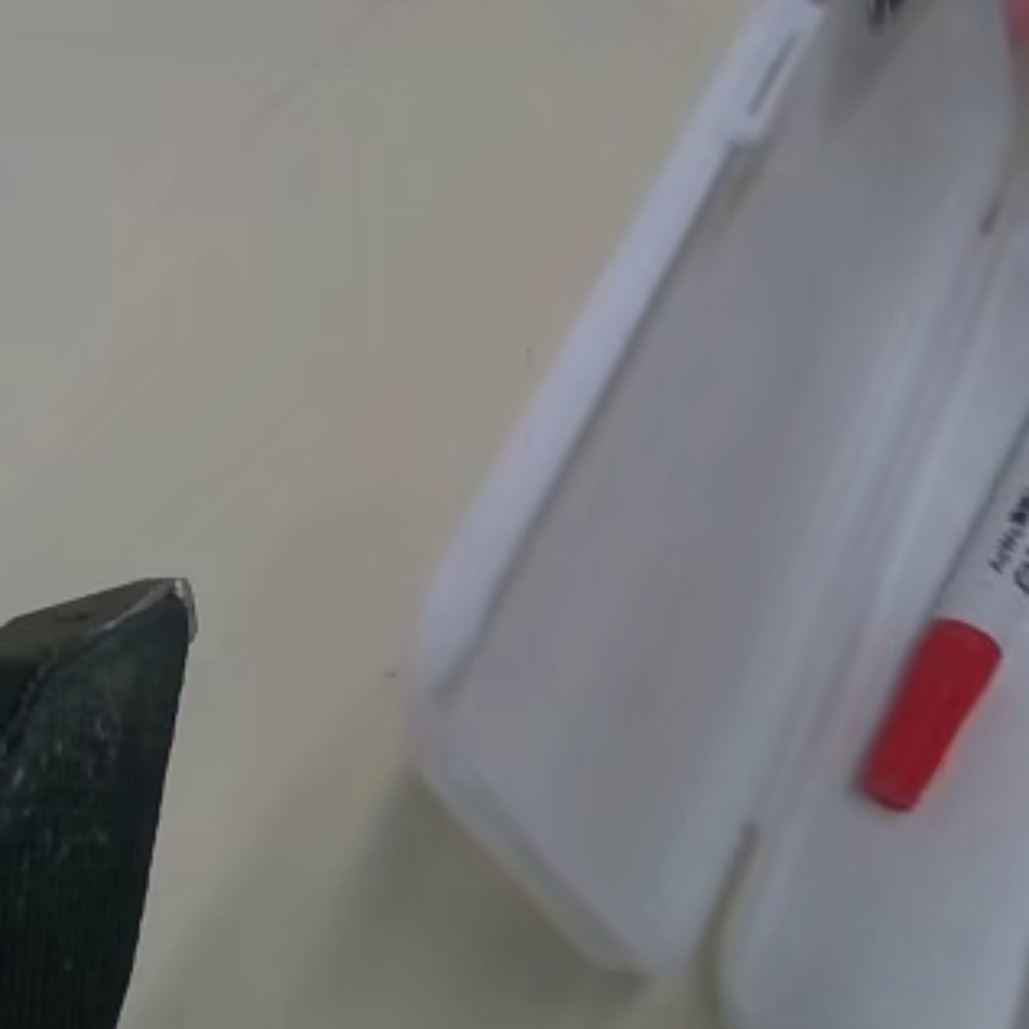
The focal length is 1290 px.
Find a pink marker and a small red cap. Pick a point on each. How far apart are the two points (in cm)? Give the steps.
Pink marker: at (998, 582), depth ≈ 21.6 cm
Small red cap: at (955, 663), depth ≈ 20.8 cm
Gap in the image plane ≈ 1.6 cm
Depth gap = 21.6 − 20.8 = 0.8 cm
Straight-line distance = √(gap in the image plane² + depth gap²) = √(1.6² + 0.8²) = 1.8 cm
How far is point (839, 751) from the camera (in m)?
0.211
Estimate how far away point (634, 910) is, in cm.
18.1
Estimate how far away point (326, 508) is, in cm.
25.1
